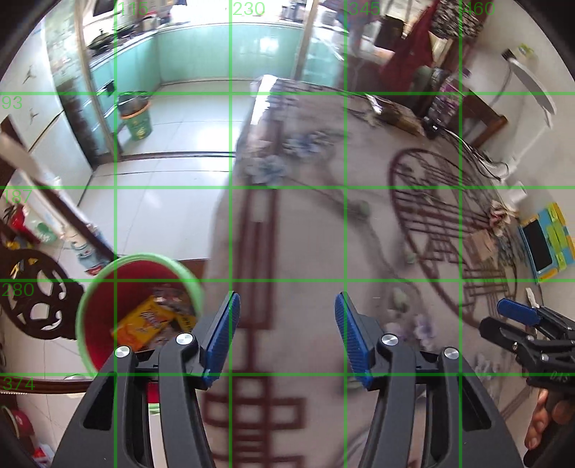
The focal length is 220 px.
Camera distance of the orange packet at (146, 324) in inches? 12.9 inches
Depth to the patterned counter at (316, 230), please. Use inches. 10.7 inches
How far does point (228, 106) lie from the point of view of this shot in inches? 64.8 inches
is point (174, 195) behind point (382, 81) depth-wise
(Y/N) Y
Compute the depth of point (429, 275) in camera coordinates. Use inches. 10.6 inches
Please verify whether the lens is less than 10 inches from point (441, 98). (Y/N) N
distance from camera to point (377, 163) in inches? 14.2 inches
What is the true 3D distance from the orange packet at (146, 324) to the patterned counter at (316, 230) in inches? 13.6 inches
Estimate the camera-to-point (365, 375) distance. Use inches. 2.6 inches
